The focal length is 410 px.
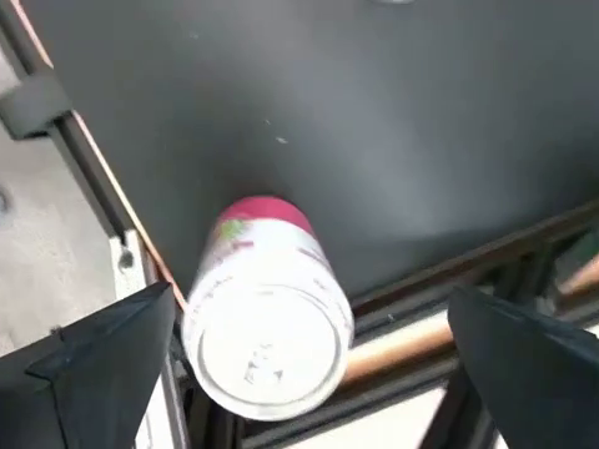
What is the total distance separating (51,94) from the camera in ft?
0.72

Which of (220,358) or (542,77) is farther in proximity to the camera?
(542,77)

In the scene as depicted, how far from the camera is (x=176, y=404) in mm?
240

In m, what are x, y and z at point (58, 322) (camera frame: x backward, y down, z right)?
(-1.116, 0.281, -0.693)

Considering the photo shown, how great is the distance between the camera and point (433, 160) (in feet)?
0.84

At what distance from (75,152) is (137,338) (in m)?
0.19

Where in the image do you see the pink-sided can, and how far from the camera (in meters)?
[267, 311], 0.137 meters

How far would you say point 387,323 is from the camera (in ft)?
0.89

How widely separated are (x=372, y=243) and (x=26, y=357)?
0.733 feet

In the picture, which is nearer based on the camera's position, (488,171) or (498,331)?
(498,331)

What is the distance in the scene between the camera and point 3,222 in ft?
3.37

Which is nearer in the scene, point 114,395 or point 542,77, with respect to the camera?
point 114,395

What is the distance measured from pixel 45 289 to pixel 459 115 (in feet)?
3.90

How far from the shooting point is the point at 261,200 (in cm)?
22.1

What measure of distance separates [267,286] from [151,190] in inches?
5.49

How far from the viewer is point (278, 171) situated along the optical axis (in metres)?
0.25

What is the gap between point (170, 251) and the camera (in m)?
0.25

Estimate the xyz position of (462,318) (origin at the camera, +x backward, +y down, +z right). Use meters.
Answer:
(-0.103, 0.023, 0.040)
